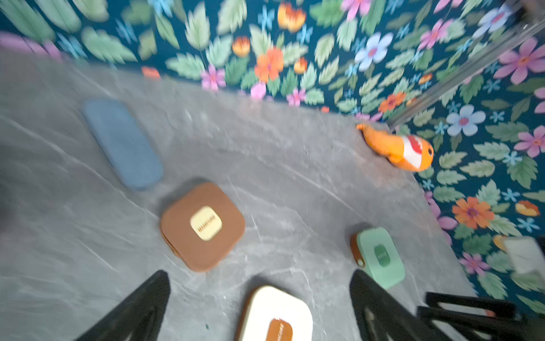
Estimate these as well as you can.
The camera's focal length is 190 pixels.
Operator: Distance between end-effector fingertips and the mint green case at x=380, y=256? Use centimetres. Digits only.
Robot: 42.2
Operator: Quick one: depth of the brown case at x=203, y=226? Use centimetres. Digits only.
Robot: 28.9
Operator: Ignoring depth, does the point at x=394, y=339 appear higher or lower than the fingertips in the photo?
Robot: lower
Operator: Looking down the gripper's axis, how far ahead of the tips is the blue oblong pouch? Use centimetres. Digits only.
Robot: 21.3
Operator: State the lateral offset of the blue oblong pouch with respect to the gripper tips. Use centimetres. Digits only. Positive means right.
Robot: -21.4
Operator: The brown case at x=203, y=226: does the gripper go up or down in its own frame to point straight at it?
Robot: down
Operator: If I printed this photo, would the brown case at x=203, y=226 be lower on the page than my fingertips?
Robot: no
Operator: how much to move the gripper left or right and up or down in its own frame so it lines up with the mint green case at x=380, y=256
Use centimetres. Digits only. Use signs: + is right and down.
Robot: [25.4, 25.1]
